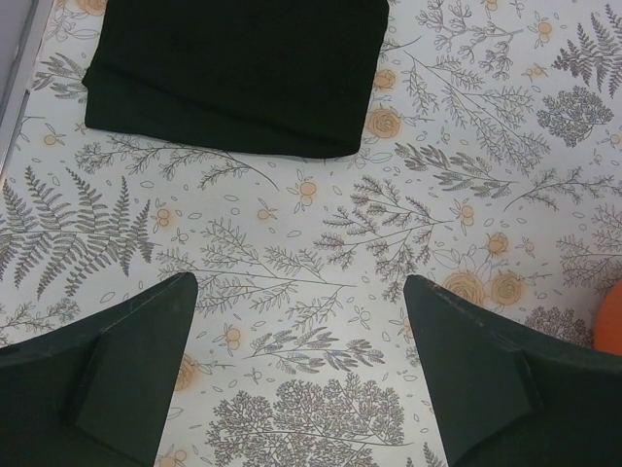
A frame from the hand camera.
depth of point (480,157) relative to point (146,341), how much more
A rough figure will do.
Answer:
by 9 inches
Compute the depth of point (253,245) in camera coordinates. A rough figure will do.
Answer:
Close to 12 inches.
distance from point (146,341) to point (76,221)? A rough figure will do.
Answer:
About 9 inches, straight-line.
